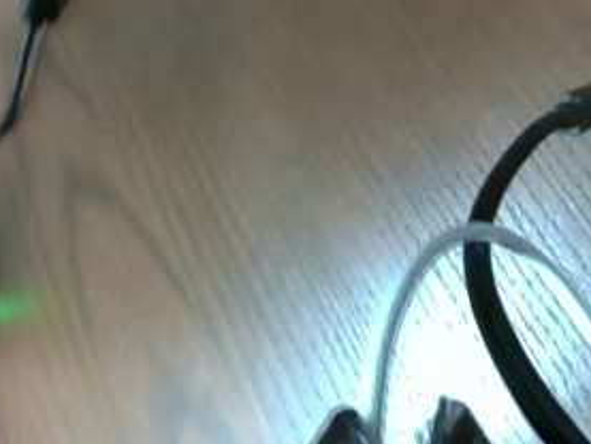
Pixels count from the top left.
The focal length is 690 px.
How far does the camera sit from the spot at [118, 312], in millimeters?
Approximately 316 mm.
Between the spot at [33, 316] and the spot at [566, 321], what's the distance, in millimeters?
I get 275 mm.
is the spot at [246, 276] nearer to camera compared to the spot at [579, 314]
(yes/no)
no
